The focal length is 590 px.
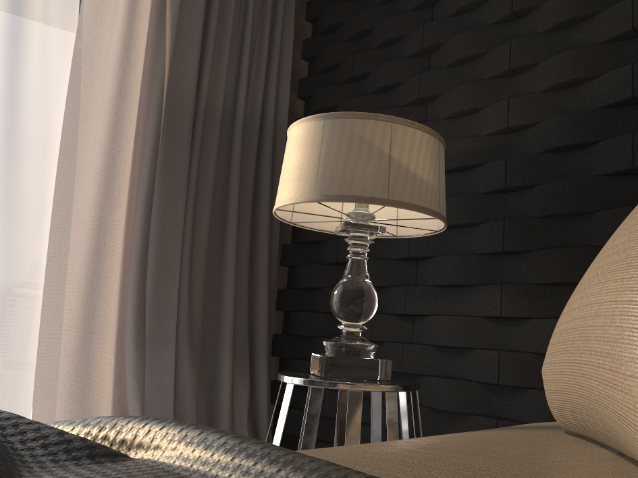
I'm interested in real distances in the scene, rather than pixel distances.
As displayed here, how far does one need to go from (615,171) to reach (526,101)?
396mm

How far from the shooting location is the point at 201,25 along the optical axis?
8.35ft

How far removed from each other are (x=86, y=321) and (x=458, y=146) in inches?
55.8

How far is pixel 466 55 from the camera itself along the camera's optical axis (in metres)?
2.01

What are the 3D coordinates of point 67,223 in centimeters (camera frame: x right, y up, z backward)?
(-86, 5, -216)

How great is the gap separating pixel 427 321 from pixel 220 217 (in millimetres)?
1083

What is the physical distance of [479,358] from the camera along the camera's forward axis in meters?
1.78

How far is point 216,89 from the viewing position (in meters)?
2.64

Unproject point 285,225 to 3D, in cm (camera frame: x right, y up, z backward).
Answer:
(-15, 7, -288)

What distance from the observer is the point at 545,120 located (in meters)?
1.73

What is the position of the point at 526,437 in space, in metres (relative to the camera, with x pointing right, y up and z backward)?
(0.22, -0.22, -0.62)

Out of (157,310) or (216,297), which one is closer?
(157,310)

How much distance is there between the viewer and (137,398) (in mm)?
2130

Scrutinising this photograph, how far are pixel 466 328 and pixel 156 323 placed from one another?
45.7 inches

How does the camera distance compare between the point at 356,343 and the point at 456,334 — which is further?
the point at 456,334

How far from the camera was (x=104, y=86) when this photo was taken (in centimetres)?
229

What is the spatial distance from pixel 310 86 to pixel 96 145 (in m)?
0.99

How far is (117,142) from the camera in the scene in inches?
89.5

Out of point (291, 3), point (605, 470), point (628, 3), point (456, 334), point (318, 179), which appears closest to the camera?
point (605, 470)

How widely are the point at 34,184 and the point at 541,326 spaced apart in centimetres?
170

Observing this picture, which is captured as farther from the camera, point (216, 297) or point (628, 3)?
point (216, 297)

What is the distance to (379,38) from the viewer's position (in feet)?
7.92

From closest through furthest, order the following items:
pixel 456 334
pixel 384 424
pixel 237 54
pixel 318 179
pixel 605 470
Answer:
pixel 605 470 < pixel 318 179 < pixel 456 334 < pixel 384 424 < pixel 237 54
